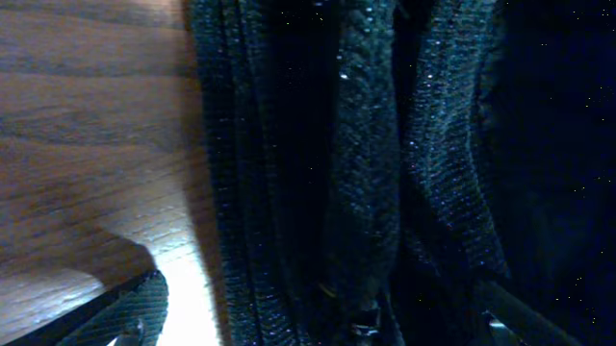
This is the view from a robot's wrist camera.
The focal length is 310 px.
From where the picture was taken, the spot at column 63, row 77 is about 80 mm away.
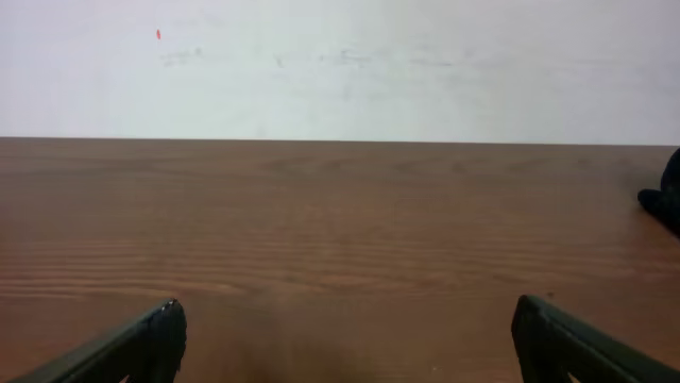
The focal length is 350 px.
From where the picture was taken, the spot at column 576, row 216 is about 461 mm away.
